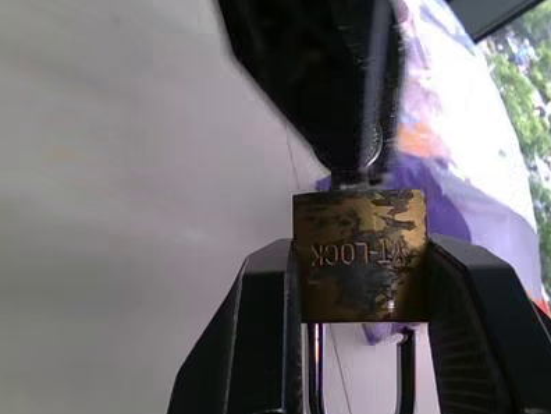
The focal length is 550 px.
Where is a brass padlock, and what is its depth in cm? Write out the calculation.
Location: (359, 255)
Edge pixels: (360, 187), (360, 321)
Size in the image = 321 - 187 = 134 px
Actual size ≈ 2.3 cm
Depth = focal length · actual size / size in the image = 550 · 2.3 / 134 = 9.4 cm
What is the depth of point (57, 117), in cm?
24.6
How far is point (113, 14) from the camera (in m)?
0.308
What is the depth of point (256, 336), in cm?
6.9
